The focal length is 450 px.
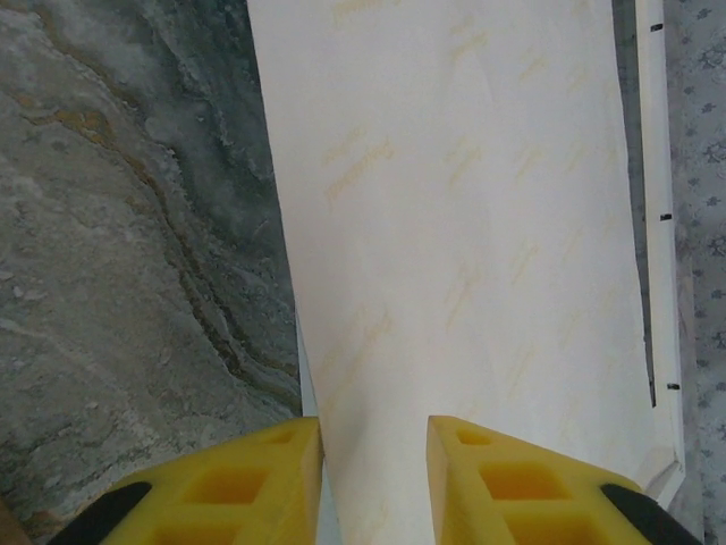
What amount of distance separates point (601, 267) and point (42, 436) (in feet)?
0.90

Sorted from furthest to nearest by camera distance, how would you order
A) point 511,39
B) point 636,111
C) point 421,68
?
1. point 636,111
2. point 511,39
3. point 421,68

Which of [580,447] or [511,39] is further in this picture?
[580,447]

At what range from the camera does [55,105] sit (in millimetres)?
90

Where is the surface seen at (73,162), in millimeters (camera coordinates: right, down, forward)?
(-62, -23, 92)

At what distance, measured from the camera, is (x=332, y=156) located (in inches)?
4.77

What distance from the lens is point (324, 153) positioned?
120 millimetres

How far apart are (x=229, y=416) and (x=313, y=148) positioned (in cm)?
7.3

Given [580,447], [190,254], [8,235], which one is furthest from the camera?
[580,447]

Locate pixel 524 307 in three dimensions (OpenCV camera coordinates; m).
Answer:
(0.069, 0.015, 0.196)

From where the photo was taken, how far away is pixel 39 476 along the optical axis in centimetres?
8.7

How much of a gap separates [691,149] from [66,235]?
682mm

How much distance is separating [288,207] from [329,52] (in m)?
0.04

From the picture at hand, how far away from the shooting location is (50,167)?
0.09 m

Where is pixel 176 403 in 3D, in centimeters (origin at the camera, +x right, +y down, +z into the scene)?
(-4.6, 3.1, 10.5)

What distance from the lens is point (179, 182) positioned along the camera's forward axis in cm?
10.8

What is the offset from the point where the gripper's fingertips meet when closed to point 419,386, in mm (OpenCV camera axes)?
(15, 1, 50)

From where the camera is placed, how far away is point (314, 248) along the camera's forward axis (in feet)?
0.39

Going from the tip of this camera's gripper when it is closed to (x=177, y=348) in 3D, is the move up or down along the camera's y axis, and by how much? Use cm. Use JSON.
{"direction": "up", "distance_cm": 1.7}

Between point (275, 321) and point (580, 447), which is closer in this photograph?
point (275, 321)

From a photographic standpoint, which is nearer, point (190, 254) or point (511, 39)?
point (190, 254)

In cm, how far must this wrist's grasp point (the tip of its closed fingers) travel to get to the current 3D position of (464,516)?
3.7

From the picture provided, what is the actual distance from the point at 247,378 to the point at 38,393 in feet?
0.15

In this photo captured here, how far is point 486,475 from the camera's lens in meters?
0.07

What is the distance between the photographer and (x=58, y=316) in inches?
3.53

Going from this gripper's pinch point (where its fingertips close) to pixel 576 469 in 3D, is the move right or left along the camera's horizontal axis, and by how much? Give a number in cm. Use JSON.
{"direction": "right", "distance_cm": 3.0}

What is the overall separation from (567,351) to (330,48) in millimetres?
184
